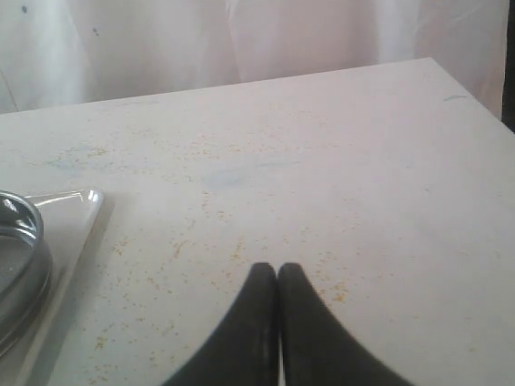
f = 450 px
Is the target, the sieve, left or right of where the fingers are?
left
tcp to the sieve along the approach axis, how far
Use mm. Leave out the unit.
157
